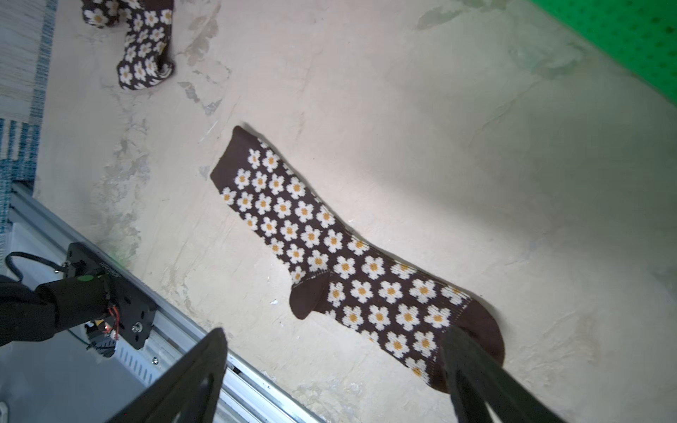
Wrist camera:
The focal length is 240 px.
Which sideways error, left or right from the camera's view, does the flower sock at column 144, row 66 have when the gripper is the reference?
=> Left
In a mirror-image copy of this picture, where would the flowered sock at column 393, row 303 be relative to the flower sock at column 144, row 66: left or right?
=> Left
